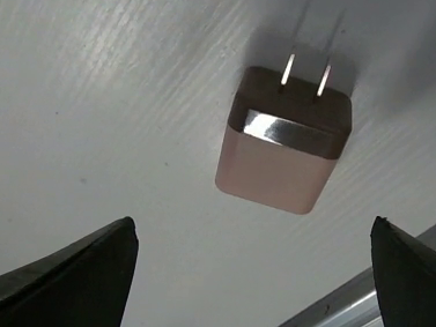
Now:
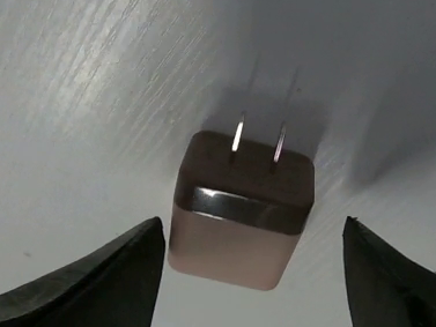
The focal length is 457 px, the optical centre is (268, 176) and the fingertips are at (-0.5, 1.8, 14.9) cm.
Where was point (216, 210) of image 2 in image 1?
[265, 132]
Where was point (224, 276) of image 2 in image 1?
[265, 198]
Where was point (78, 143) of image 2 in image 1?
[141, 74]
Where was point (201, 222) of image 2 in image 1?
[251, 143]
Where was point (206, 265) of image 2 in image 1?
[250, 185]
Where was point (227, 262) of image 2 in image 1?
[269, 184]
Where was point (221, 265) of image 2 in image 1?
[264, 186]
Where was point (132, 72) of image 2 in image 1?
[196, 8]
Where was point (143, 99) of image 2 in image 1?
[203, 35]
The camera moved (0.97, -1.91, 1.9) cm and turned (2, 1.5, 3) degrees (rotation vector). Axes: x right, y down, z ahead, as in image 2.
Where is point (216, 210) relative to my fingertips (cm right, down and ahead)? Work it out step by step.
Same point in image 1: (265, 132)
Lens distortion: small
With the camera's turn undone = (265, 132) rotated by (-2, -1.5, -3) degrees = (251, 149)
Disparity in y = 149 - 210 = -61 px
Pixels from centre = 149 - 176 = -27 px
Depth = (focal length · move down - pixels from centre · move ahead) / disparity = (457 · (-1.91) - (-27) · 1.9) / (-61) = (-872.87 - (-51.3)) / (-61) = -821.57 / (-61) = 13.5 cm
Right of the camera = (x - centre x) · depth / focal length = (216 - 268) · 13.5 / 457 = -1.5 cm
Down from the camera = (y - centre y) · depth / focal length = (210 - 176) · 13.5 / 457 = 1.0 cm
Offset = (right, down, depth) - fingertips = (-1.5, 1.0, 13.5) - (-0.5, 1.8, 14.9) = (-1.0, -0.8, -1.4) cm
Is that point where the fingertips would close? maybe
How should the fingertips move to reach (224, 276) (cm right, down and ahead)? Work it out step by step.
Same point in image 1: (265, 198)
Lens distortion: small
With the camera's turn undone = (265, 198) rotated by (-2, -1.5, -3) degrees = (255, 214)
Disparity in y = 214 - 276 = -62 px
Pixels from centre = 214 - 176 = 38 px
Depth = (focal length · move down - pixels from centre · move ahead) / disparity = (457 · (-1.91) - 38 · 1.9) / (-62) = (-872.87 - 72.2) / (-62) = -945.07 / (-62) = 15.2 cm
Right of the camera = (x - centre x) · depth / focal length = (224 - 268) · 15.2 / 457 = -1.5 cm
Down from the camera = (y - centre y) · depth / focal length = (276 - 176) · 15.2 / 457 = 3.3 cm
Offset = (right, down, depth) - fingertips = (-1.5, 3.3, 15.2) - (-0.5, 1.8, 14.9) = (-1.0, 1.5, 0.3) cm
Is that point where the fingertips would close? maybe
